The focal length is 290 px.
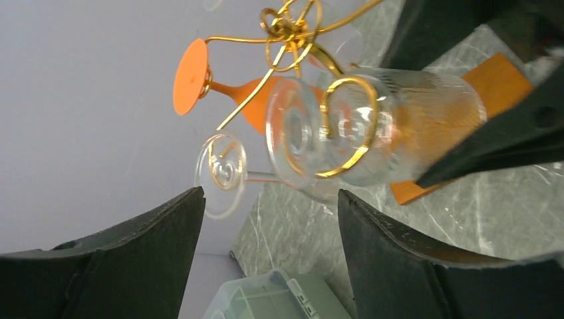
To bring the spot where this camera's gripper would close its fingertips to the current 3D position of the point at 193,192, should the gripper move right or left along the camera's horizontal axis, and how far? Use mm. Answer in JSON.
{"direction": "left", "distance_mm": 35}

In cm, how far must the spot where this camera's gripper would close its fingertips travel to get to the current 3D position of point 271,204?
54.4

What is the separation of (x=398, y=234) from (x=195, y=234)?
0.090m

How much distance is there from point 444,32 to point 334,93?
85 millimetres

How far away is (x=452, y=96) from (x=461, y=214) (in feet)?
0.957

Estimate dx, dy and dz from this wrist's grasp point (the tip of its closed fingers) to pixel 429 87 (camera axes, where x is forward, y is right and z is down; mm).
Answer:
(5, 86, -57)

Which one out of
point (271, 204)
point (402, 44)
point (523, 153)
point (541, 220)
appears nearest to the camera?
point (523, 153)

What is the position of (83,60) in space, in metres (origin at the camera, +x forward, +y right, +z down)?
(0.441, -0.307, -0.156)

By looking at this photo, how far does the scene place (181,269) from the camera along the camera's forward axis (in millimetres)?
117

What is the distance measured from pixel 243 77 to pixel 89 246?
0.538 m

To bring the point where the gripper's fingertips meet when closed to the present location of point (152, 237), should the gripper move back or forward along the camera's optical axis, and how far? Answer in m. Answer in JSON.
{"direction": "back", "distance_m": 0.059}

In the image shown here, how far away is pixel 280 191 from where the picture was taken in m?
0.672

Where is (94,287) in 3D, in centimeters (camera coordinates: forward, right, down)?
(6.2, -4.1, 2.8)

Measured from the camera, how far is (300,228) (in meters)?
0.599

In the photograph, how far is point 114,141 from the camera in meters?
0.518

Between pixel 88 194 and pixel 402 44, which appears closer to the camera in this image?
pixel 402 44

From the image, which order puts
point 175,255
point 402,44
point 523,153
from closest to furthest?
point 175,255 < point 523,153 < point 402,44

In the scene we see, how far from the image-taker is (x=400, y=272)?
7.1 cm

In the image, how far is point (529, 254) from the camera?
12.81 inches

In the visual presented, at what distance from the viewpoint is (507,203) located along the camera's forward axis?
34.9 centimetres

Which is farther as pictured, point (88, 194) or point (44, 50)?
point (88, 194)

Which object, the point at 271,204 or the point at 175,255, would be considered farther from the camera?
the point at 271,204

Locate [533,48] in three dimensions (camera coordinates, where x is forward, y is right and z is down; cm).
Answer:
(14.7, 13.1, -5.8)

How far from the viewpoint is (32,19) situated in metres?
0.393

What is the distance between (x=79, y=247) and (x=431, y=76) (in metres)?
0.184

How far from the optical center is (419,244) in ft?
0.256

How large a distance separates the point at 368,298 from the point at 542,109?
0.093 metres
